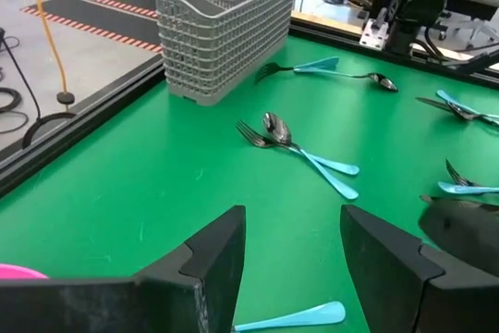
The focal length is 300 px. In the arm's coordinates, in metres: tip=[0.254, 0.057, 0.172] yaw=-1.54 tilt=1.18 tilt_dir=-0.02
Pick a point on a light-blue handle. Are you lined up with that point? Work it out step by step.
Light-blue handle: pixel (328, 314)
Going straight down, the gripper lands: below the picture
Offset right in the picture ≈ 0.062 m
Offset up in the picture ≈ 0.039 m
Picture right, in the arm's axes = (cos(yaw), sin(yaw)) = (cos(-1.54), sin(-1.54)) = (0.031, -1.000)
Picture up, in the arm's axes = (-sin(yaw), cos(yaw)) = (1.000, 0.031)
Move = offset right × picture right + offset up × picture up = 0.062 × (0.031, -1.000) + 0.039 × (1.000, 0.031) = (0.041, -0.061) m
New position = tip + move = (0.254, 0.057) + (0.041, -0.061) = (0.295, -0.004) m
Length of the move = √(0.041² + (-0.061)²) = 0.073 m
Lined up (within 0.02 m)? 0.073 ≥ 0.02, so no
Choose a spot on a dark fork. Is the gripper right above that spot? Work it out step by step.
Dark fork: pixel (259, 140)
Going straight down, the gripper lands: below the picture
Offset right in the picture ≈ -0.006 m
Offset up in the picture ≈ 0.263 m
Picture right, in the arm's axes = (cos(yaw), sin(yaw)) = (cos(-1.54), sin(-1.54)) = (0.031, -1.000)
Picture up, in the arm's axes = (-sin(yaw), cos(yaw)) = (1.000, 0.031)
Move = offset right × picture right + offset up × picture up = -0.006 × (0.031, -1.000) + 0.263 × (1.000, 0.031) = (0.263, 0.014) m
New position = tip + move = (0.254, 0.057) + (0.263, 0.014) = (0.517, 0.071) m
Length of the move = √(0.263² + 0.014²) = 0.263 m
Lined up (within 0.02 m)? 0.263 ≥ 0.02, so no
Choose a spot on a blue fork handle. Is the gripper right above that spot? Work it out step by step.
Blue fork handle: pixel (349, 193)
Going straight down, the gripper lands: below the picture
Offset right in the picture ≈ 0.107 m
Offset up in the picture ≈ 0.180 m
Picture right, in the arm's axes = (cos(yaw), sin(yaw)) = (cos(-1.54), sin(-1.54)) = (0.031, -1.000)
Picture up, in the arm's axes = (-sin(yaw), cos(yaw)) = (1.000, 0.031)
Move = offset right × picture right + offset up × picture up = 0.107 × (0.031, -1.000) + 0.180 × (1.000, 0.031) = (0.183, -0.101) m
New position = tip + move = (0.254, 0.057) + (0.183, -0.101) = (0.437, -0.044) m
Length of the move = √(0.183² + (-0.101)²) = 0.209 m
Lined up (within 0.02 m)? 0.209 ≥ 0.02, so no
